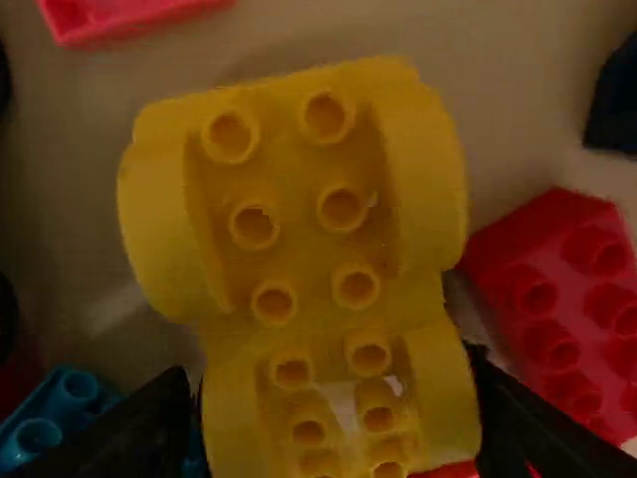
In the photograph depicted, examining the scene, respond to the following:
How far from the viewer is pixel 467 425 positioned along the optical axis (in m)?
0.078

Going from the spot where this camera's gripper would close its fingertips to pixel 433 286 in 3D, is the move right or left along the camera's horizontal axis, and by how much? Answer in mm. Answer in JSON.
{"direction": "right", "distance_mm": 20}

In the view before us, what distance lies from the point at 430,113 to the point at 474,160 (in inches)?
1.48

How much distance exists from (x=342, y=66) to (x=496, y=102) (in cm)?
4.2

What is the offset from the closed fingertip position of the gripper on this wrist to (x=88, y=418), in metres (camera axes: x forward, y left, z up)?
(0.005, 0.063, -0.011)

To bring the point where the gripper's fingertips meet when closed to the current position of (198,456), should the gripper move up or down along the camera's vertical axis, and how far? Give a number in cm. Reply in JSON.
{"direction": "down", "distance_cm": 1.8}

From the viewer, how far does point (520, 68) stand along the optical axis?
88 mm

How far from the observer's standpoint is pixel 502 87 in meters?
0.089

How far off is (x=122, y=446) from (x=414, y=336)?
0.180ft

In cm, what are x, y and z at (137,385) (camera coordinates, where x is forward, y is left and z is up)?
(10.6, 5.2, -3.9)

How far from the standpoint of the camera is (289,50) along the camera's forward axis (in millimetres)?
84

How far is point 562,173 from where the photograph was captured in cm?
9.5

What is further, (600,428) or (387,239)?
(600,428)

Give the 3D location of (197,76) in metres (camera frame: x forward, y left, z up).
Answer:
(0.084, 0.028, 0.036)

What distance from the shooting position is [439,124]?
6.1 cm

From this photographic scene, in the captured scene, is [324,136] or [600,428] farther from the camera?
[600,428]

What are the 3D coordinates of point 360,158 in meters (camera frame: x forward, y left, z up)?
(0.065, -0.006, 0.014)

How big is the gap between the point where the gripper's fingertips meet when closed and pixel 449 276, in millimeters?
41

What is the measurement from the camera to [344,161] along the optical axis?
0.215 feet

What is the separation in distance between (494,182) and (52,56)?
0.103 m

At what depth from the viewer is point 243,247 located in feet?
0.217

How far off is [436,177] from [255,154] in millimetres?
30

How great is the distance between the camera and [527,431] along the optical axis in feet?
0.213

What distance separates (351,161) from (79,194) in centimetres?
6.7

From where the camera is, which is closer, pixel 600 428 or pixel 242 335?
pixel 242 335
